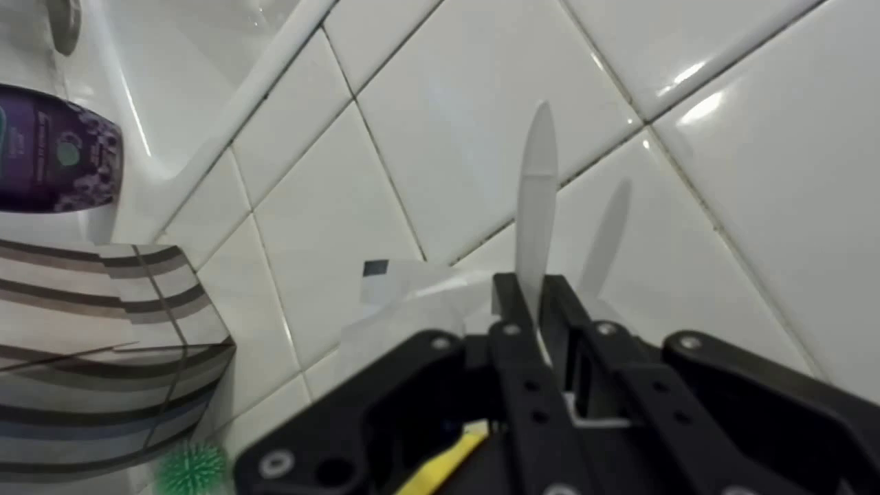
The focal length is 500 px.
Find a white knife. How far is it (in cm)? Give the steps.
Pixel: (538, 185)
Edge pixels: (517, 209), (554, 214)
Apparent size = sqrt((554 - 517)^2 + (214 - 209)^2) = 37 px
Physical size ≈ 1.2 cm
Distance from the camera = focal length * physical size / apparent size = 500 * 1.2 / 37 = 16.2 cm
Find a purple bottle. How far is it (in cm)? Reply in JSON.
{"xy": [58, 151], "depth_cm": 42.6}
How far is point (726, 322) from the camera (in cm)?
16.7
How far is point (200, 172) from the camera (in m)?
0.38
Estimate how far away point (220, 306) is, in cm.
35.5
